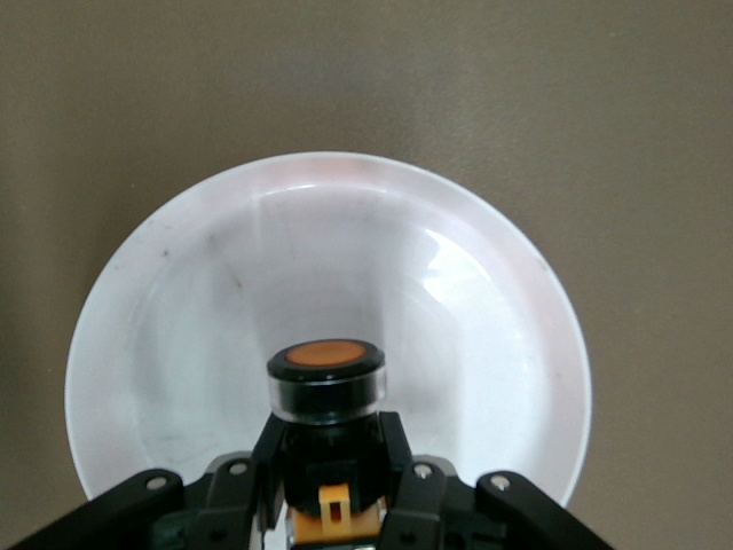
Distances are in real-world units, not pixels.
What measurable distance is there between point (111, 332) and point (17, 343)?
0.146 feet

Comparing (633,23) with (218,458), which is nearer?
(218,458)

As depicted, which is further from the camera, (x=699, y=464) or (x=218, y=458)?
(x=699, y=464)

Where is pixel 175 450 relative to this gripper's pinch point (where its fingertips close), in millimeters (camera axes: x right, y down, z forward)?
(-64, 7, 6)

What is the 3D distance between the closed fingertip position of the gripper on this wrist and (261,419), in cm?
3.1

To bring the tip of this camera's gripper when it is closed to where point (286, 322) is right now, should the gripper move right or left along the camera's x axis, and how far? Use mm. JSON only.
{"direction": "left", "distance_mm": 20}

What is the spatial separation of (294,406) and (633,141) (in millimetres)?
150

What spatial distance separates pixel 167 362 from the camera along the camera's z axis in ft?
0.541

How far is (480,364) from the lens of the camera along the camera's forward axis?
165mm

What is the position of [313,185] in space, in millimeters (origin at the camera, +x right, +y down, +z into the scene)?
(-19, -31, 151)

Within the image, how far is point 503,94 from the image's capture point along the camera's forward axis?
0.157 metres

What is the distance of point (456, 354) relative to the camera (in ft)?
0.540

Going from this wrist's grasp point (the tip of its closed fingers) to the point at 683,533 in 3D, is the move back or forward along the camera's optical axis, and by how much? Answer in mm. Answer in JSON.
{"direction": "forward", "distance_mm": 24}

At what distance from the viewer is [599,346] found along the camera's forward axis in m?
0.173

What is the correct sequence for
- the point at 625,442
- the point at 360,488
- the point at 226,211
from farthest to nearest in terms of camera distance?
the point at 625,442, the point at 226,211, the point at 360,488

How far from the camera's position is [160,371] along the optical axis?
16.5 centimetres

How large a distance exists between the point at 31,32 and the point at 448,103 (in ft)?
0.479

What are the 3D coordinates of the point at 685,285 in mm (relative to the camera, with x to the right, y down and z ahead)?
(122, 3, 170)

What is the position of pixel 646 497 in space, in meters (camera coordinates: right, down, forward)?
(0.116, 0.093, 0.184)

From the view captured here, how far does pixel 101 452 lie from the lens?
0.162 metres

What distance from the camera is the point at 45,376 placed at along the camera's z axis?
171 millimetres

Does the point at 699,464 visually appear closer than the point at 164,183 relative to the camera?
No

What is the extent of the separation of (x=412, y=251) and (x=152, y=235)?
90 millimetres

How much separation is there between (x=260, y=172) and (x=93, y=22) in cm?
7.9

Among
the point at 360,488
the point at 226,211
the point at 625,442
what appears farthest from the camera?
the point at 625,442

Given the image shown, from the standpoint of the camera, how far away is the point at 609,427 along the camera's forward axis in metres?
0.179

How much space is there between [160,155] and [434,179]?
0.098 meters
